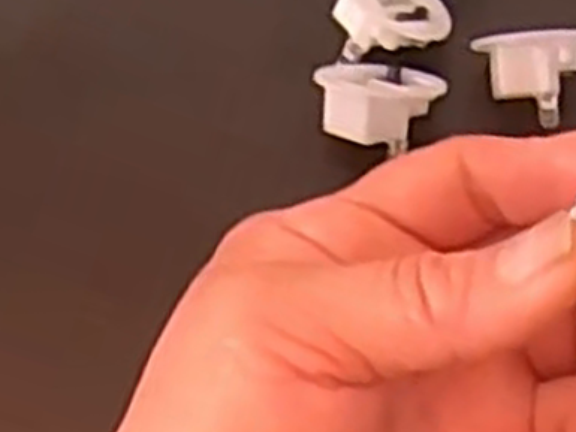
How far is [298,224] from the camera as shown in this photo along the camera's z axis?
9.85 inches

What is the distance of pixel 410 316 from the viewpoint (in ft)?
0.709

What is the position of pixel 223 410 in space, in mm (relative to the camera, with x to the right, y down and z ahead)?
(-11, 35, 218)

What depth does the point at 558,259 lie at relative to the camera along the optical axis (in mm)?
209

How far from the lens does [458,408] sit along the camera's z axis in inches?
9.77

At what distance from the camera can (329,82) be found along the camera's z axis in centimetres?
30.6

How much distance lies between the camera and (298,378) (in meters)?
0.215

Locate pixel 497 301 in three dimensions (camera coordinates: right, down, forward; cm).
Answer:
(3.8, 1.5, 21.3)

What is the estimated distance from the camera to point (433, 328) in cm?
21.6

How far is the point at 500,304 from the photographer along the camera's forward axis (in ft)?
0.697

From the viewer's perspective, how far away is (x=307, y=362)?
8.53 inches

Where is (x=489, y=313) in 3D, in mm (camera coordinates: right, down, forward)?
(36, 18, 213)
